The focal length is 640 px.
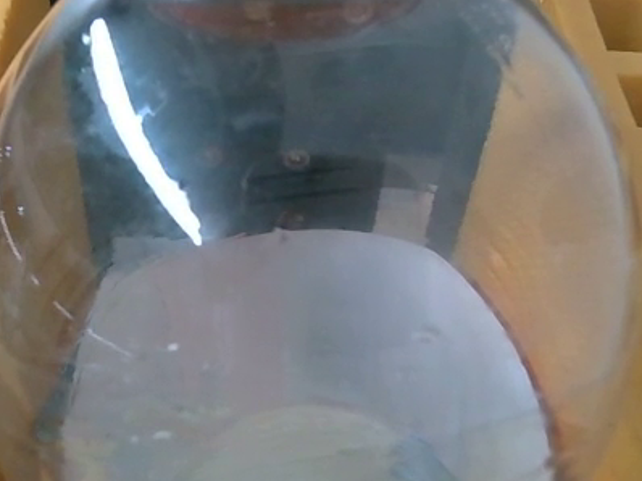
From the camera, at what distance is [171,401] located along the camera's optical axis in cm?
4.7

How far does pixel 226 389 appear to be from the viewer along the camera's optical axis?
0.153ft

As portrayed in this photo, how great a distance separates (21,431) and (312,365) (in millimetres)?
24

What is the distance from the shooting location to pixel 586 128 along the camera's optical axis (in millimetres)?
59

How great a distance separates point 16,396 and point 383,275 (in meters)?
0.030

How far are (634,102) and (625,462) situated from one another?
0.037m

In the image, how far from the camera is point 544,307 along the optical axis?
0.054 meters

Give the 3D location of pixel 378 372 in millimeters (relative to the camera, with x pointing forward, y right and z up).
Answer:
(48, 4, -10)

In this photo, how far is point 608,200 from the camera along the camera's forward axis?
0.057 metres

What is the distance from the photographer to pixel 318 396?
0.047 meters

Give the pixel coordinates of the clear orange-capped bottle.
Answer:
(295, 380)

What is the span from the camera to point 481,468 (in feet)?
0.170

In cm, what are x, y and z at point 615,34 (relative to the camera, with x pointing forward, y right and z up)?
(7.7, 3.5, 2.5)

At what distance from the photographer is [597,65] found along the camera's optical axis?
0.068m
